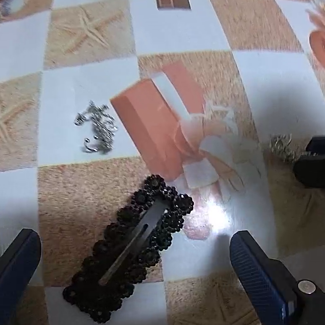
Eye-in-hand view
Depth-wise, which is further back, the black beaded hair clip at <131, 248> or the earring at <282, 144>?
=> earring
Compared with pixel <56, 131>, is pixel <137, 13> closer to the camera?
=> no
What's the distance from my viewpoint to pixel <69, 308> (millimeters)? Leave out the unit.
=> 115
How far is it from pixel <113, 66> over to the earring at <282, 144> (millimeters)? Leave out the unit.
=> 114
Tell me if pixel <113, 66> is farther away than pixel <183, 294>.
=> yes
